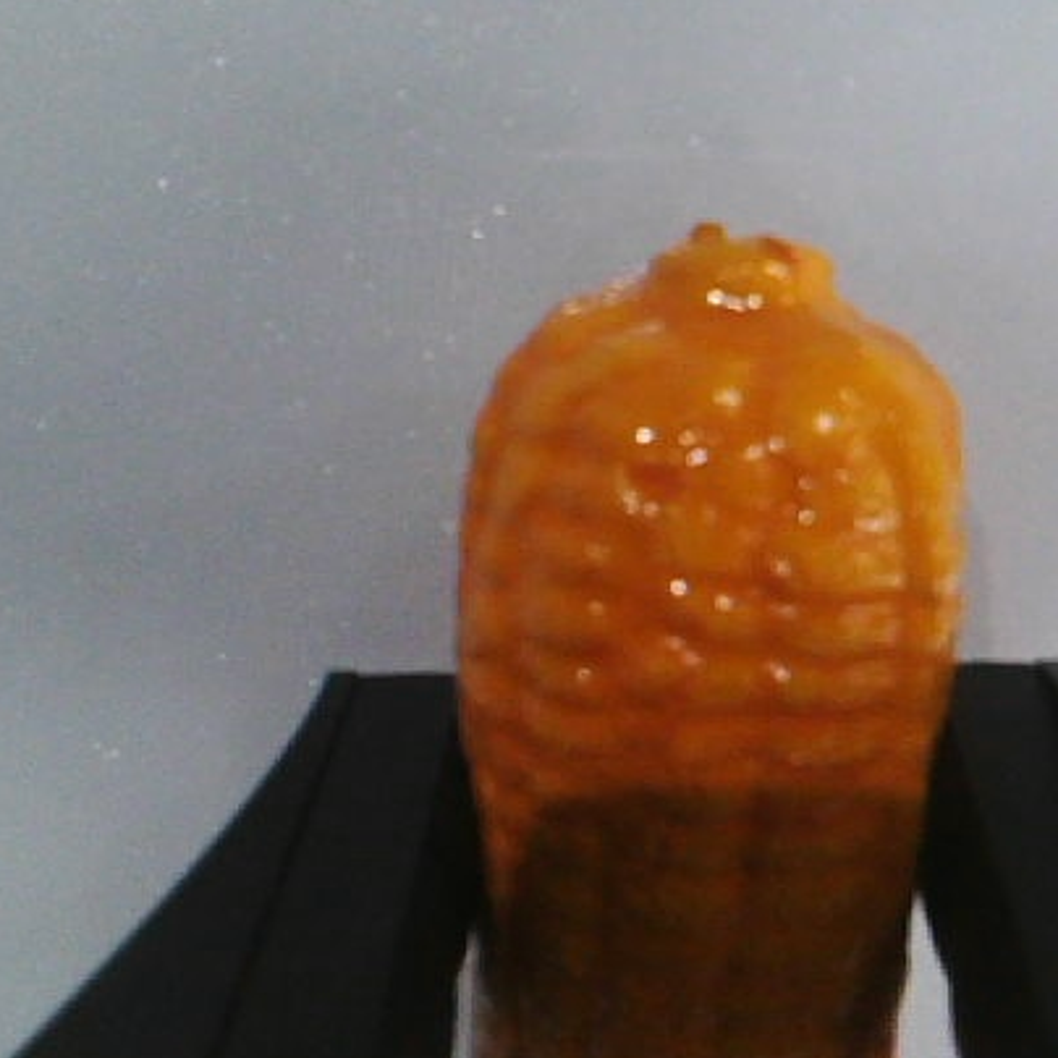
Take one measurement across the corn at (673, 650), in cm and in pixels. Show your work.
Physical size: about 3.7 cm
Edges: (462, 650), (951, 650)
Size in pixels = 951 - 462 = 489 px
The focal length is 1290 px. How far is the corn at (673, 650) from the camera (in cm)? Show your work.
Depth = focal length * physical size / size in pixels = 1290 * 3.7 / 489 = 9.8 cm
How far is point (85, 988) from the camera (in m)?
0.075
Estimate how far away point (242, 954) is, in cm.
7.8
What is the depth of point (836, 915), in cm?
9.5
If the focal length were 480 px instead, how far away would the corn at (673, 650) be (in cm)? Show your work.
Depth = focal length * physical size / size in pixels = 480 * 3.7 / 489 = 3.6 cm
